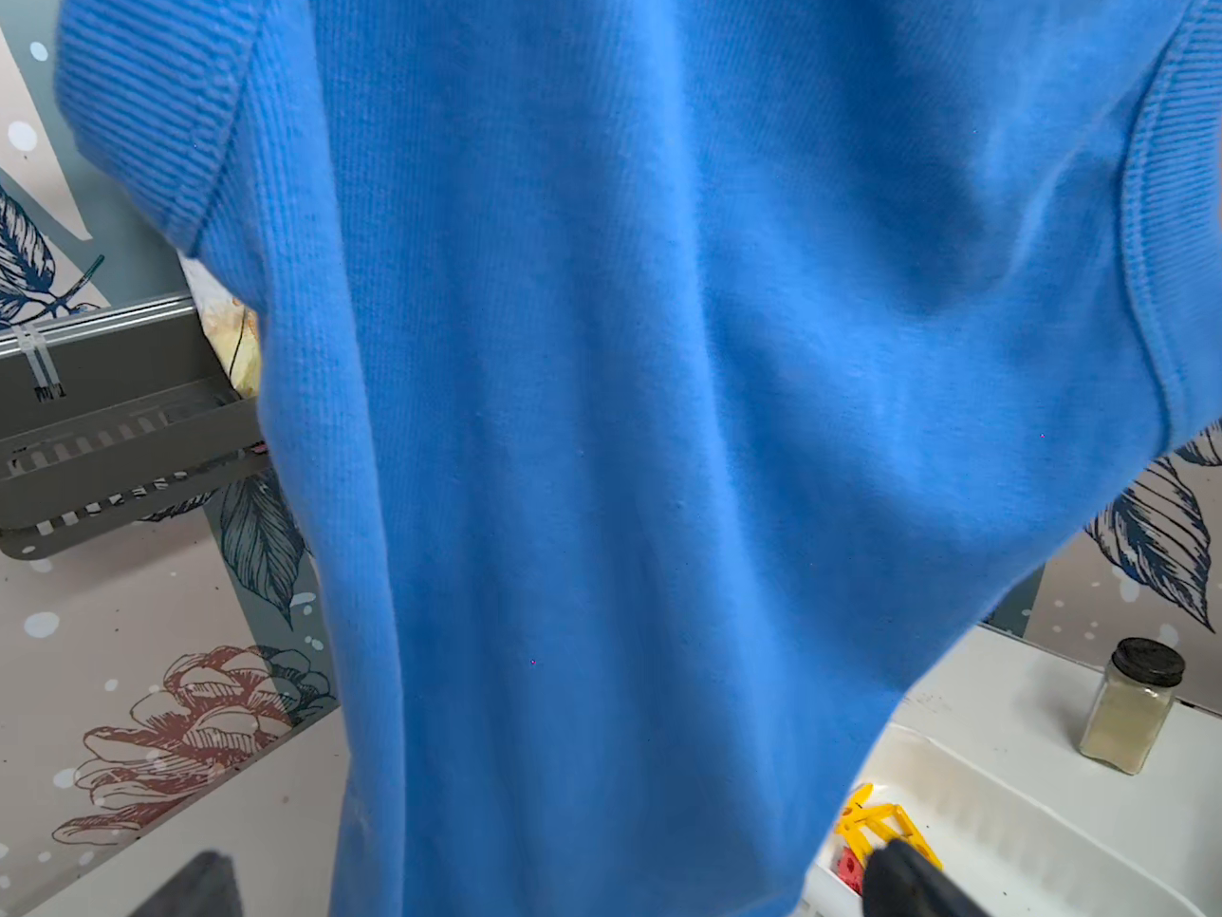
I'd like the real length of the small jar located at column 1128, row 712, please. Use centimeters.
10.9
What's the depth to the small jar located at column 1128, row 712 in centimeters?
53.0
